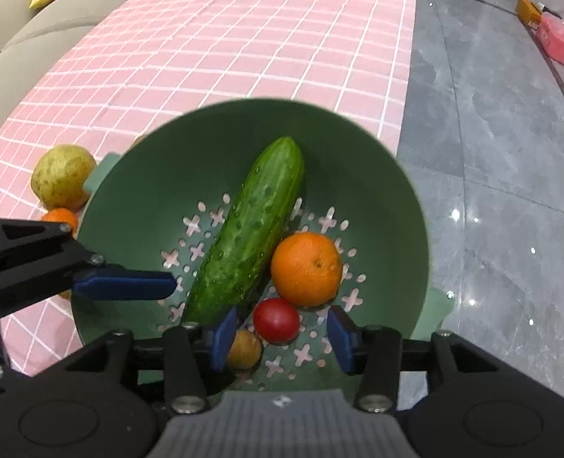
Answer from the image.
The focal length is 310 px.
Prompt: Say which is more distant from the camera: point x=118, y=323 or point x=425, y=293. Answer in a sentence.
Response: Of point x=118, y=323 and point x=425, y=293, the one farther from the camera is point x=118, y=323.

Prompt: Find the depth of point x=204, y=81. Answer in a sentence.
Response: From where the picture was taken, point x=204, y=81 is about 13.4 inches away.

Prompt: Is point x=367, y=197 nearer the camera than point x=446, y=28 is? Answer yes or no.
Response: Yes.

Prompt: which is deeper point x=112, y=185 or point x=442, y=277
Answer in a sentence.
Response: Between point x=442, y=277 and point x=112, y=185, the one that lies farther from the camera is point x=442, y=277.

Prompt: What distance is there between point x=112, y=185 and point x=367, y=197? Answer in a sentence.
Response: Between point x=112, y=185 and point x=367, y=197, the distance is 6.5 inches.

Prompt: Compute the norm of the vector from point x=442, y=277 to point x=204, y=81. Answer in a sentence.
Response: The straight-line distance between point x=442, y=277 and point x=204, y=81 is 23.3 inches.

